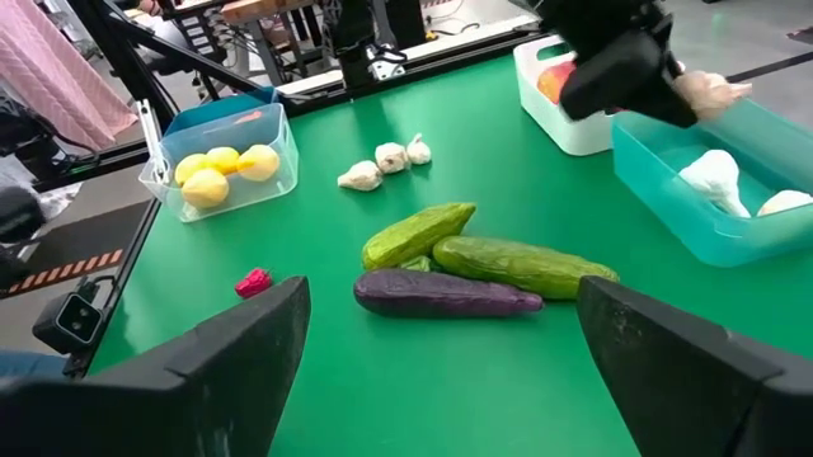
farther item, the purple eggplant near column 396, row 292 vs the white garlic near column 362, row 178	the white garlic
camera-to-cucumber near column 546, row 272 distance	14.4 inches
width across the purple eggplant near column 396, row 292	1.5 inches
